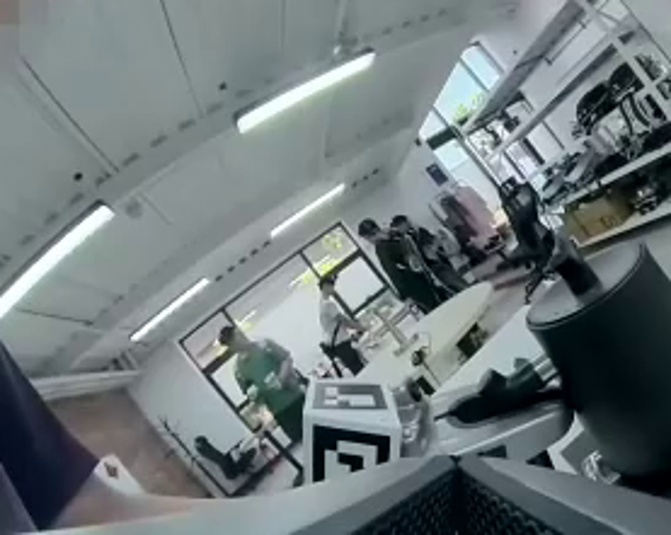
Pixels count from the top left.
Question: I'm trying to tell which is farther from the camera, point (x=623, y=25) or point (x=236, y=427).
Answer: Point (x=236, y=427)

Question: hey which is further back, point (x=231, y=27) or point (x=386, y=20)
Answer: Point (x=386, y=20)

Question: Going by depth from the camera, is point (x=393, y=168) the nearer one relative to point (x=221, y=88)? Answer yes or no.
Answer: No

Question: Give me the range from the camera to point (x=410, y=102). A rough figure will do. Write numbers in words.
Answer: Four hundred fifty-eight centimetres

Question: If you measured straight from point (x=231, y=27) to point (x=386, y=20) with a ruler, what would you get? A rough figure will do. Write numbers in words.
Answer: One hundred forty-four centimetres

